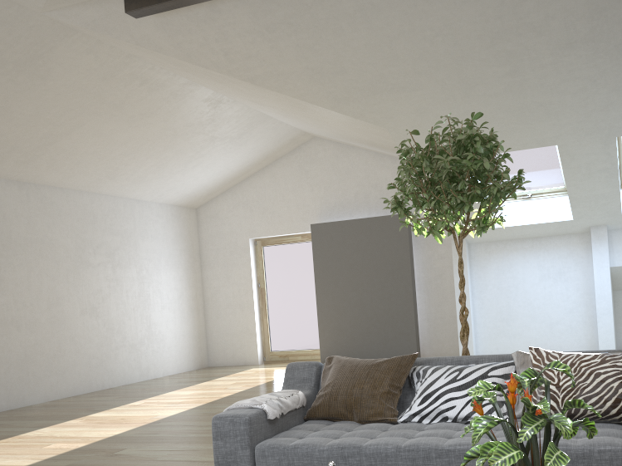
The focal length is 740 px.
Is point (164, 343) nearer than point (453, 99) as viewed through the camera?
No

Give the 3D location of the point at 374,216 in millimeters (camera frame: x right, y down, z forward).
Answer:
(1020, -259, 11773)

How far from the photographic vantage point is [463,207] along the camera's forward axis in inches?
156

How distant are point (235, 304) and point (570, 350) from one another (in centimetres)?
568

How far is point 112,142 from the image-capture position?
9513 mm

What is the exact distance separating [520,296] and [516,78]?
12.9ft

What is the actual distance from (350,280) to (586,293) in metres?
3.60

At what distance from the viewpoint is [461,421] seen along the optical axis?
3.36 m

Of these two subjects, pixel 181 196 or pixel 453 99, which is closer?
pixel 453 99

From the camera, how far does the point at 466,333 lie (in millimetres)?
4148

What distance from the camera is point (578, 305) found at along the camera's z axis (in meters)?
9.65

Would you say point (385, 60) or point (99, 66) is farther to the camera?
point (99, 66)

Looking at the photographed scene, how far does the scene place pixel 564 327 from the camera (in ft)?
31.8

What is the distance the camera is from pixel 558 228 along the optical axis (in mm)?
9617

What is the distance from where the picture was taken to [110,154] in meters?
9.82

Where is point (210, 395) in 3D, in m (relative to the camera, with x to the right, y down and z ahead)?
(-1.18, 1.91, 8.59)

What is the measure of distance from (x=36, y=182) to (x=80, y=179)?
60cm

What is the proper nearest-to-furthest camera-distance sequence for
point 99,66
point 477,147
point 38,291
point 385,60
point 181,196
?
point 477,147
point 385,60
point 99,66
point 38,291
point 181,196

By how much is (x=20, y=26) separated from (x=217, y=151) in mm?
4550

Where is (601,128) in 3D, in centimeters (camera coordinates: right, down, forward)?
(297, -107, 751)

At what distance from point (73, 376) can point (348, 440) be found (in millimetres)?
7537

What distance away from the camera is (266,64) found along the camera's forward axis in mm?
7090

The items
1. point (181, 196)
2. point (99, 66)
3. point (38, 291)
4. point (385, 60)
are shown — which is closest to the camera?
point (385, 60)
